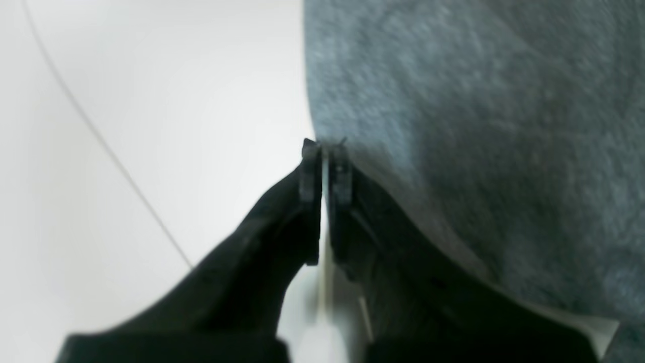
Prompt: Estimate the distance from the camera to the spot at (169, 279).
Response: Approximately 6 inches

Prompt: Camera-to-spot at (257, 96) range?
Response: Approximately 6 inches

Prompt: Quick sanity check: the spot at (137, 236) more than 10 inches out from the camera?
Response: No

